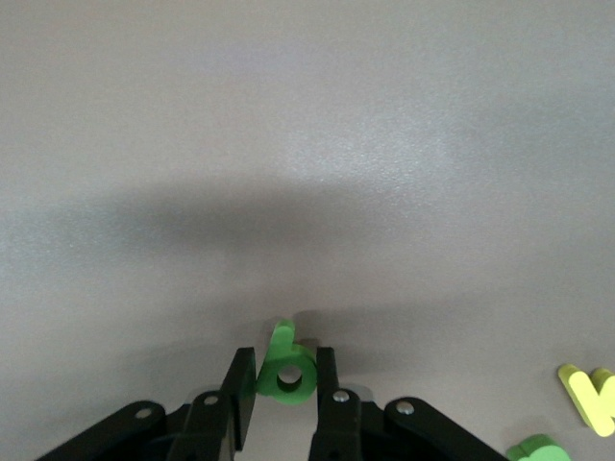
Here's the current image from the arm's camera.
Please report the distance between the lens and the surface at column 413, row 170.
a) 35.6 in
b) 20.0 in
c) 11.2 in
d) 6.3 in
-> d)
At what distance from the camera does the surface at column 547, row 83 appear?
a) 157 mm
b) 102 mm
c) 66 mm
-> a)
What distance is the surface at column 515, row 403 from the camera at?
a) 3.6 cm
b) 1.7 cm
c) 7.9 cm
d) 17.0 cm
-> d)
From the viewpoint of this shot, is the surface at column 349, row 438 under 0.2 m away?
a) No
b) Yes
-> b)
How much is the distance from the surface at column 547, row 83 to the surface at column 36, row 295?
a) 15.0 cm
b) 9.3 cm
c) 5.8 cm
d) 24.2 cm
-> d)
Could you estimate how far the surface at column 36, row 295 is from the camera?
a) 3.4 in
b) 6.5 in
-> b)
